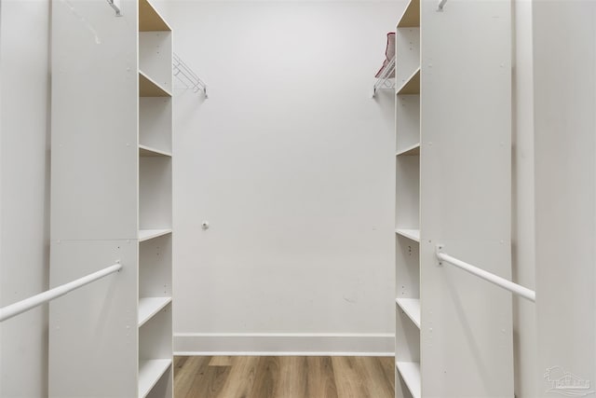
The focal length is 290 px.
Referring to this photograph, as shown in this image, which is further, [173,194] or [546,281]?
[173,194]

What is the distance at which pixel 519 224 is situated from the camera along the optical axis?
1.20m

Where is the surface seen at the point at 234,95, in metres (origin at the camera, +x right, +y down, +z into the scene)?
(-0.48, -0.78, 2.21)

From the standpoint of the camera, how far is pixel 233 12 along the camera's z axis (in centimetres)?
222

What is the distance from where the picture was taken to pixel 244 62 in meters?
2.22

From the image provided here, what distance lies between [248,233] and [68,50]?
1.45 meters

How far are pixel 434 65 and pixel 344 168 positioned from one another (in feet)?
3.51

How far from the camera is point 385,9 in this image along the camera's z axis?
220cm

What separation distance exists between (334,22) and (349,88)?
0.51 m

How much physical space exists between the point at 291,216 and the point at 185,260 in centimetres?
86

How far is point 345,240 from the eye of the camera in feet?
7.25

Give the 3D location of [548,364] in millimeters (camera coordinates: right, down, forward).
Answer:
(535, 354, 625)

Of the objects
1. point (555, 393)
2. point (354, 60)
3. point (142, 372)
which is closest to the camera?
point (555, 393)

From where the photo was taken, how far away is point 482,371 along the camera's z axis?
120cm

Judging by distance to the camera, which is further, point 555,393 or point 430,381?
point 430,381

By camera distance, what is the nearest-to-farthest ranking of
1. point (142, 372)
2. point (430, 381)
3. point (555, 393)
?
1. point (555, 393)
2. point (430, 381)
3. point (142, 372)

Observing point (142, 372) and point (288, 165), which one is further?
point (288, 165)

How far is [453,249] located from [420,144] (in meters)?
0.45

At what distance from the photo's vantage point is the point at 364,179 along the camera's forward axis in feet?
7.23

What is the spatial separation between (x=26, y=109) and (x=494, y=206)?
190cm

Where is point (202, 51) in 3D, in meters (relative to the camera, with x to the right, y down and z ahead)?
(-0.72, -1.12, 2.22)

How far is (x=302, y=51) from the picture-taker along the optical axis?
2.21 m

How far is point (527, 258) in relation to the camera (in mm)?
1156
